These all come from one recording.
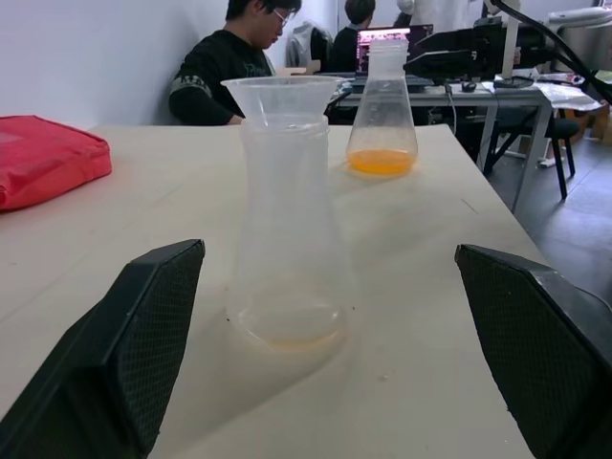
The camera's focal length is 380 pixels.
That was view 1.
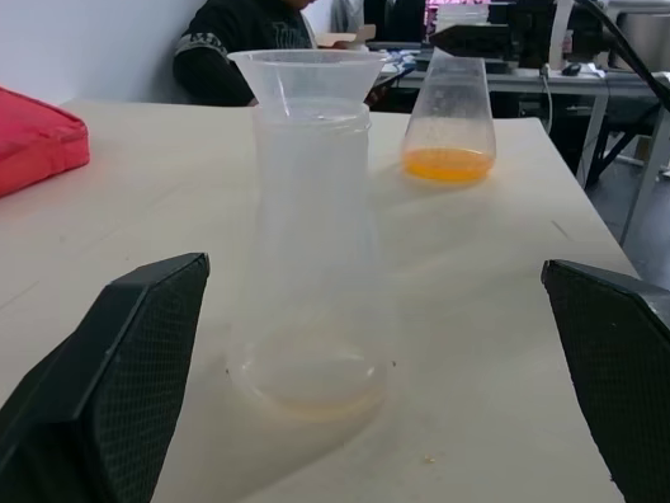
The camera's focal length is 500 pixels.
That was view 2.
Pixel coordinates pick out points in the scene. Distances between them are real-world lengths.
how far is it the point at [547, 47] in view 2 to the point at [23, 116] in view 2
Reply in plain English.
My estimate is 20.5 in.

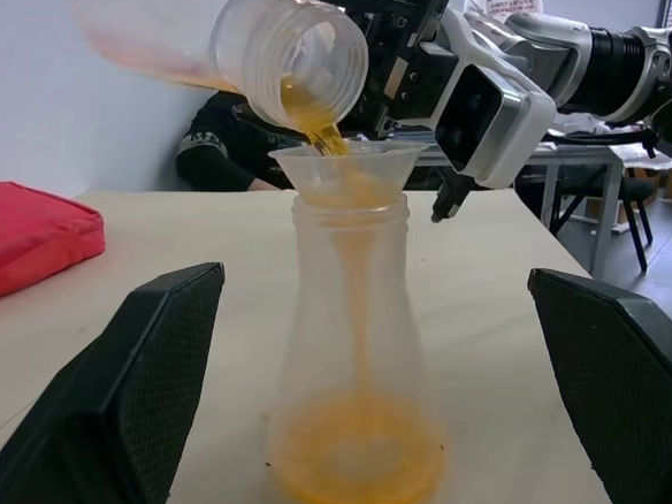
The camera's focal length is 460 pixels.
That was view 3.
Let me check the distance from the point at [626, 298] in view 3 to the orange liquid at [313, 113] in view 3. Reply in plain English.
Close to 5.0 in.

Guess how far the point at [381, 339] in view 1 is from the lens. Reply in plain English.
About 9.6 in from the camera.

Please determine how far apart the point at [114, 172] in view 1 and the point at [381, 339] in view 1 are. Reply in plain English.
Estimated: 21.0 in.

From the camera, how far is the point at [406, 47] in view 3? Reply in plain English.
About 7.1 in.

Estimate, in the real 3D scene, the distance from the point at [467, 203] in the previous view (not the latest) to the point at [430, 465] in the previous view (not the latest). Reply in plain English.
Looks like 11.8 in.

